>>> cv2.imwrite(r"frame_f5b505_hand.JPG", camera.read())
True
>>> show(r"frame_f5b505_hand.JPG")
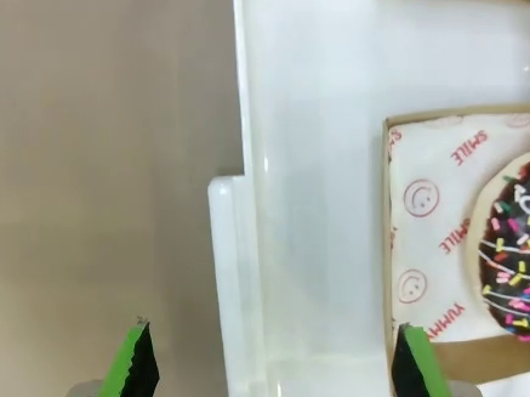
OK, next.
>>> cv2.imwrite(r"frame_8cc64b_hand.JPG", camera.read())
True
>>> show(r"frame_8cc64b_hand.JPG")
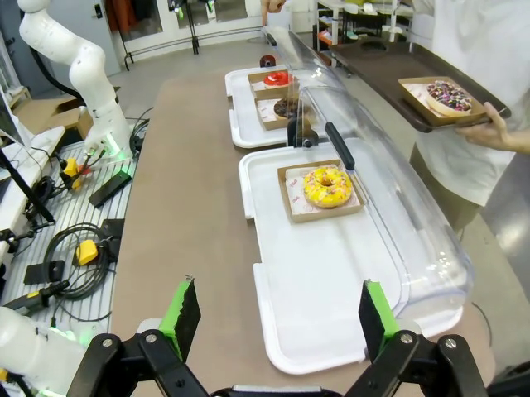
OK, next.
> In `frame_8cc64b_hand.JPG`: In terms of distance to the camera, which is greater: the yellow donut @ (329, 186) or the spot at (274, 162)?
The spot at (274, 162) lies farther out.
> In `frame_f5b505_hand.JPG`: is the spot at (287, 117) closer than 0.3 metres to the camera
Yes.
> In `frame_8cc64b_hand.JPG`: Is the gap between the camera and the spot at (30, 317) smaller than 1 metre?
Yes.
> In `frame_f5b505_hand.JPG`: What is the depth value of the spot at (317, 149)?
Somewhere near 0.198 metres.
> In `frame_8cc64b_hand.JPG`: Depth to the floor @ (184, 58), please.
The floor @ (184, 58) sits about 3.462 metres away.
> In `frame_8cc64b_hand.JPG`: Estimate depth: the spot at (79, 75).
Depth: 0.711 metres.
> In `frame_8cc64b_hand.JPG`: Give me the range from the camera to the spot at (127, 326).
Roughly 0.428 metres from the viewpoint.
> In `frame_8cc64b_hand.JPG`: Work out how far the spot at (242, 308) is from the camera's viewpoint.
Approximately 0.443 metres.
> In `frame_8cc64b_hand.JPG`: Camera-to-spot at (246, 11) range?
I'd say 3.495 metres.
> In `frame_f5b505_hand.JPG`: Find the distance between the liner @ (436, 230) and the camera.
Close to 0.204 metres.
